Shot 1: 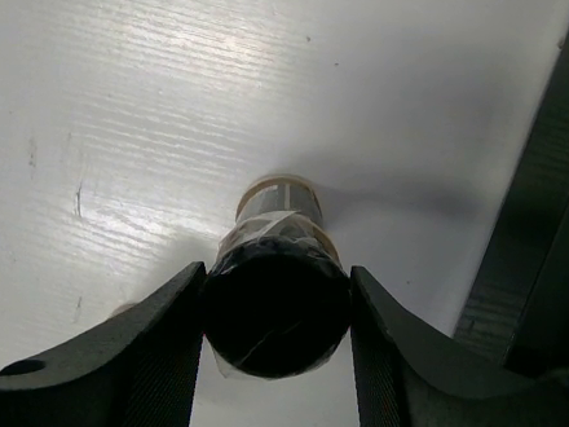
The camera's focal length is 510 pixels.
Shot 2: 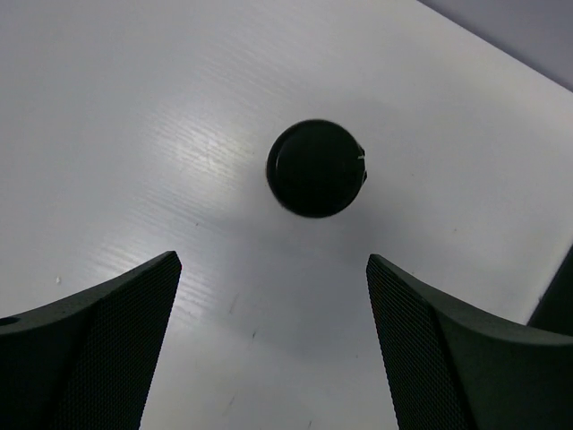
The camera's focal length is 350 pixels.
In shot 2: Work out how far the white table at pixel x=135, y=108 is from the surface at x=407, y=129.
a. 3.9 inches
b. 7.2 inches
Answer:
b.
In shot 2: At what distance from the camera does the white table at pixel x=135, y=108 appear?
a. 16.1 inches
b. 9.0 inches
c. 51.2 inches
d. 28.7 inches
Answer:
b.
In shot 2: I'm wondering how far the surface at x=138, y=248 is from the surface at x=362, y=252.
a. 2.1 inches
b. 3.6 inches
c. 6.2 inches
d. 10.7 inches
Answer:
c.
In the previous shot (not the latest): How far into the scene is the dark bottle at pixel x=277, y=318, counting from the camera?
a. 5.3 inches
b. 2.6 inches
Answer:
a.
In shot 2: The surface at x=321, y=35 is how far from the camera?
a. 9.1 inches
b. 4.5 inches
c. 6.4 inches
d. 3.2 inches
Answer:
a.
